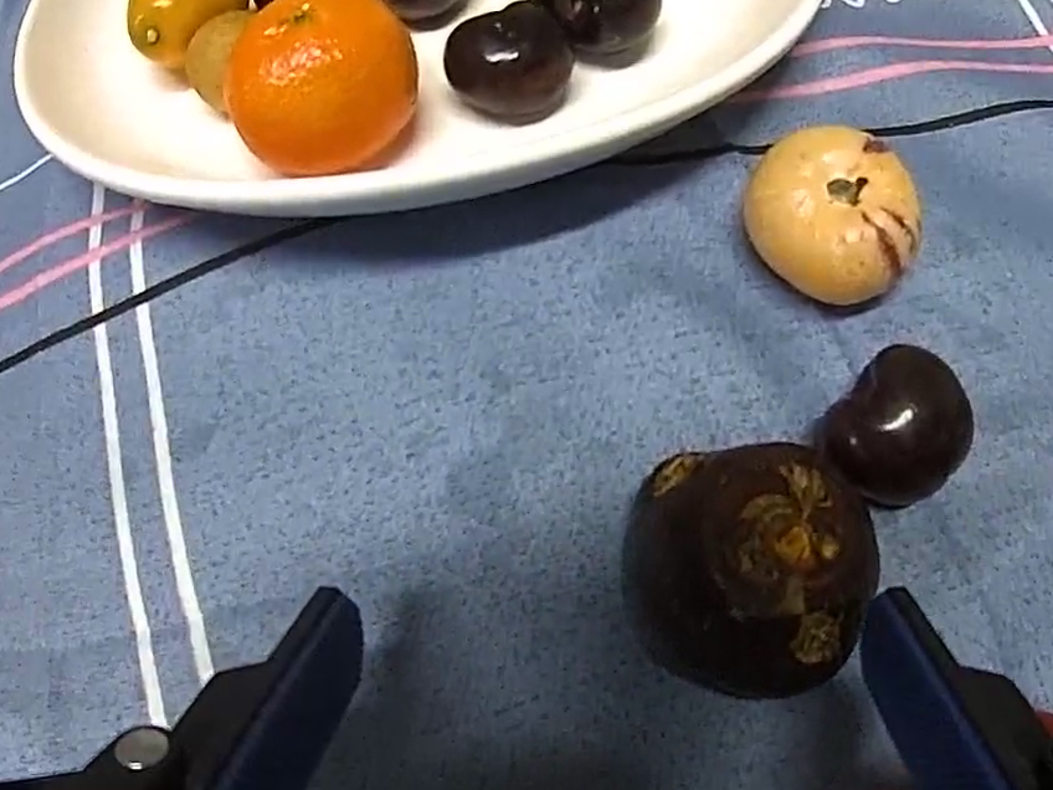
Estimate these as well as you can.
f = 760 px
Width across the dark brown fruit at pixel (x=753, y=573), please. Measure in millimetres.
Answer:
about 46 millimetres
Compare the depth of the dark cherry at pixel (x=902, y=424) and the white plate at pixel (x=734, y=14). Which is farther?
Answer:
the white plate
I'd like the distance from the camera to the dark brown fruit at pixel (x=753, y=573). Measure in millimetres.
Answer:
about 121 millimetres
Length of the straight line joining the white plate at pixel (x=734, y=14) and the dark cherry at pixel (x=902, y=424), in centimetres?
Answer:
about 12.9 centimetres
